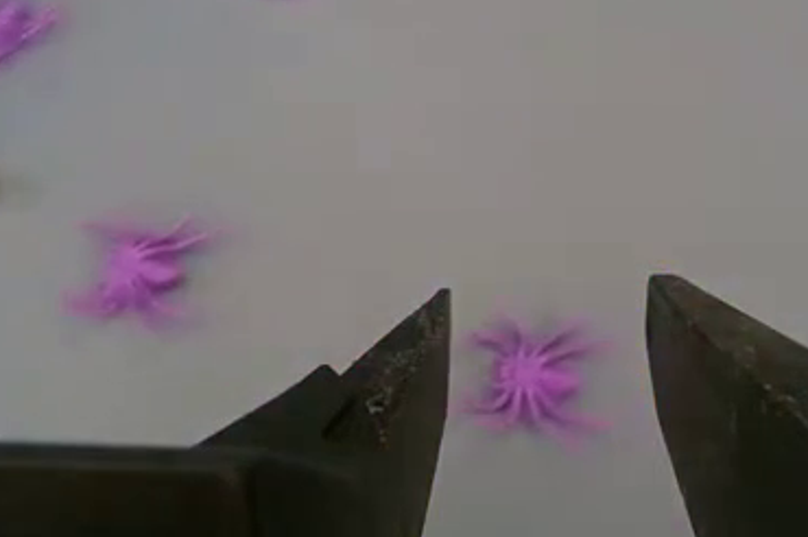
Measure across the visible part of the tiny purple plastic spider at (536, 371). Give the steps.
Real span ≈ 1.9 cm
Edge pixels: (535, 430), (538, 336)
Span in the image = √((538 − 535)² + (430 − 336)²) = 94 px
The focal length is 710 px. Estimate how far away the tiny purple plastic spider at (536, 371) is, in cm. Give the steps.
Depth = focal length × real span / span in the image = 710 × 1.9 / 94 = 14.4 cm
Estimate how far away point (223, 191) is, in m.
0.167
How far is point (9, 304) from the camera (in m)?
0.153
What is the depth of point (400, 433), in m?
0.071
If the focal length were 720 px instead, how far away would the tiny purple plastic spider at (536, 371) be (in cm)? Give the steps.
Depth = focal length × real span / span in the image = 720 × 1.9 / 94 = 14.6 cm
